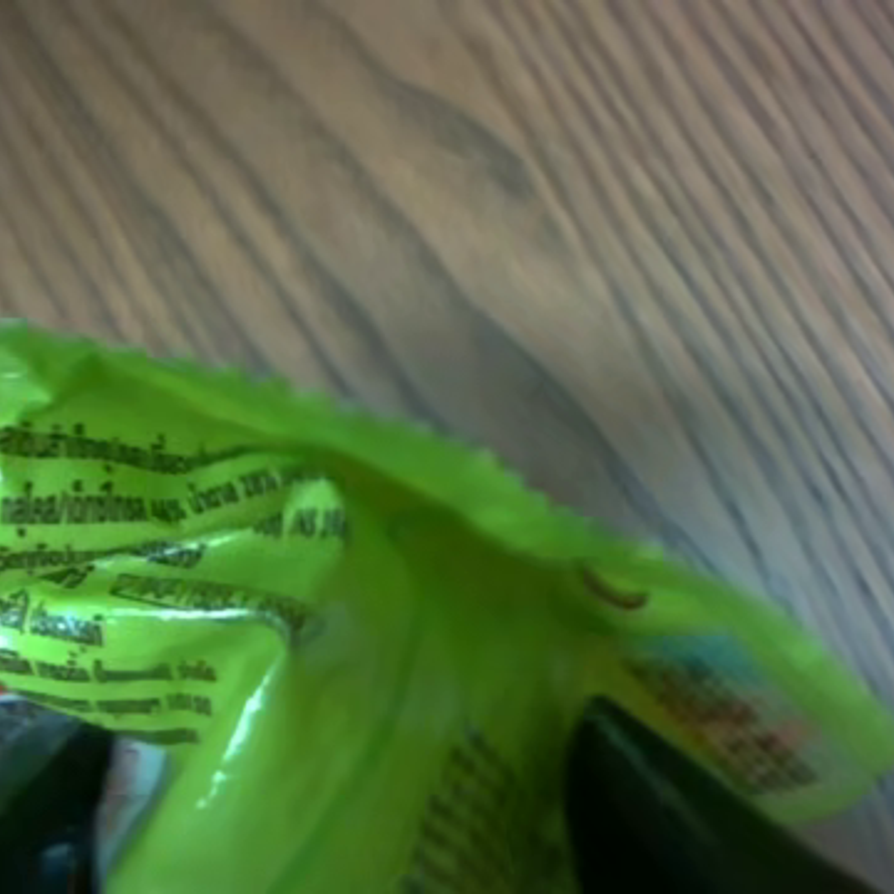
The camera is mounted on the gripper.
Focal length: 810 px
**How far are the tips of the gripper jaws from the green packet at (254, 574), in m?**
Something like 0.036 m.

